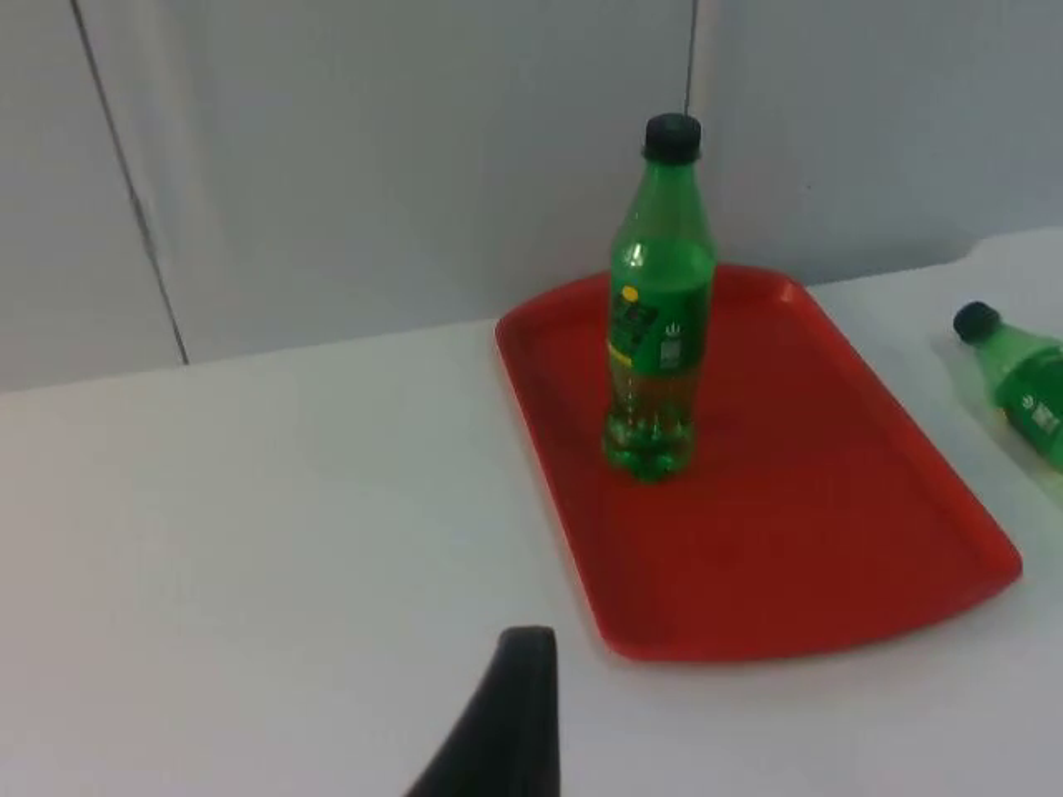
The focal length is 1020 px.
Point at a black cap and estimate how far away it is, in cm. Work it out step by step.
Position in the image: (673, 133)
Edge pixels: (645, 138), (700, 138)
Size in pixels = 700 - 645 = 55 px
Physical size ≈ 2.8 cm
Distance from the camera = focal length × physical size / size in pixels = 1020 × 2.8 / 55 = 51.9 cm
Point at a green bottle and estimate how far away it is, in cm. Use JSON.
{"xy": [1020, 361], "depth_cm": 68.9}
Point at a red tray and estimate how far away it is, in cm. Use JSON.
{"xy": [818, 530], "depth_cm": 63.6}
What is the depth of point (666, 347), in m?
0.590
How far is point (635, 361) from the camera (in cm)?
60.2
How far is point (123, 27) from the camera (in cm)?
60.4
